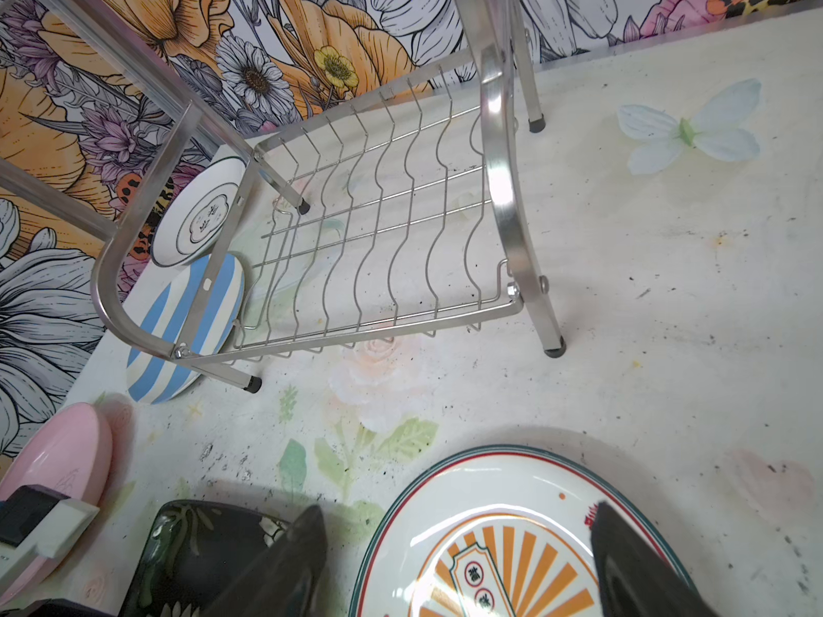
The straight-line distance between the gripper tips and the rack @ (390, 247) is 30.9 cm.
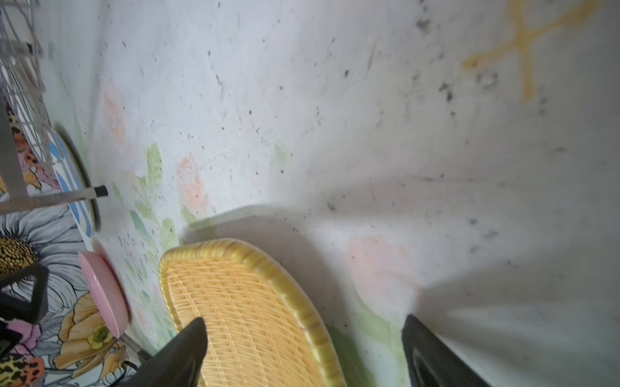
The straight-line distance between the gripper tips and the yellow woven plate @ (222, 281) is 8.8 cm.
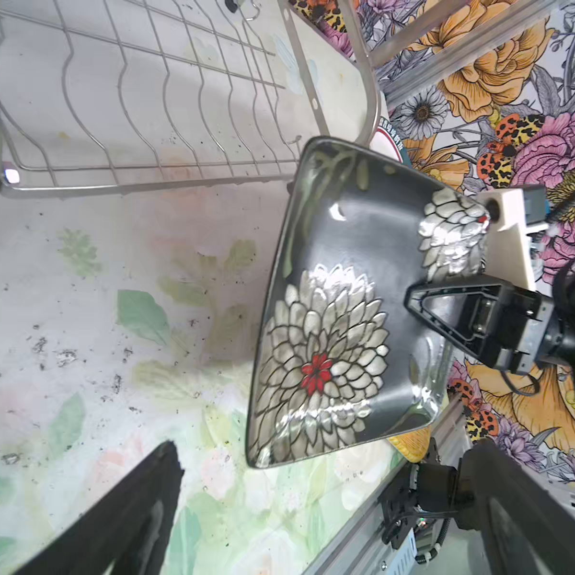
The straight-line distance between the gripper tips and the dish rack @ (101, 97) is 31.5 cm.
